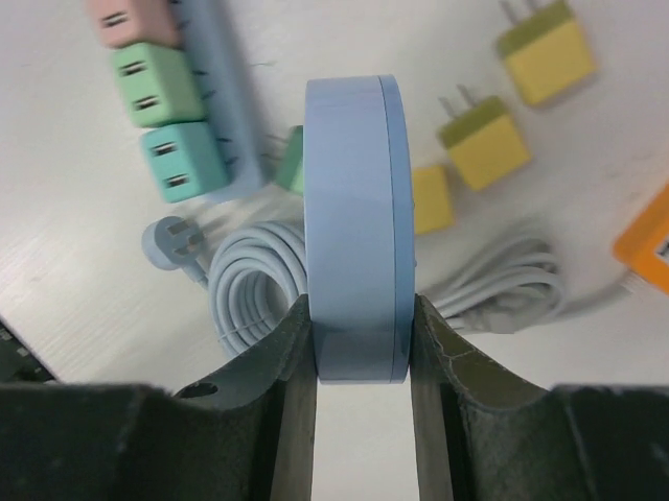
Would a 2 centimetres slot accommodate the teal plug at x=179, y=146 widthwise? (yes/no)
no

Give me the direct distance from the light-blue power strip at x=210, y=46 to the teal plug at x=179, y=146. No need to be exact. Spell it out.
seven centimetres

